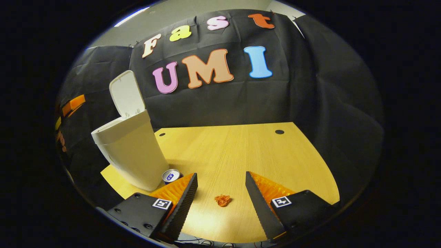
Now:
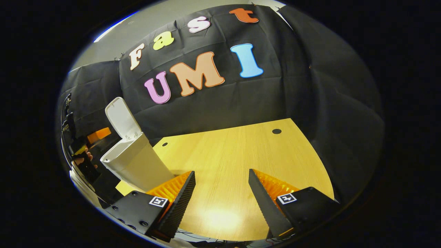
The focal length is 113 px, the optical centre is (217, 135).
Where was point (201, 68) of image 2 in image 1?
[212, 63]
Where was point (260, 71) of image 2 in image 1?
[269, 73]
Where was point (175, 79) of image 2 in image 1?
[185, 71]
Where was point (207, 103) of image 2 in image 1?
[213, 98]
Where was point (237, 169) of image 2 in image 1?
[238, 165]
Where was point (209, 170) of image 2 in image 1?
[207, 162]
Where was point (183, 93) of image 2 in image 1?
[190, 85]
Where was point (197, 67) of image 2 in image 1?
[209, 62]
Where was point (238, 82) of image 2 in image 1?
[246, 81]
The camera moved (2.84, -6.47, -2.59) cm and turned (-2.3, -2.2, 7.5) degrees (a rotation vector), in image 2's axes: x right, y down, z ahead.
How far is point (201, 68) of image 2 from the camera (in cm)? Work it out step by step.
Same point in image 1: (212, 63)
Lens distortion: too large to triangulate
Depth by eye ≈ 66.3 cm
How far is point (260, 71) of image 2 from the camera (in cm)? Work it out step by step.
Same point in image 1: (269, 73)
Lens distortion: too large to triangulate
Depth by eye ≈ 58.7 cm
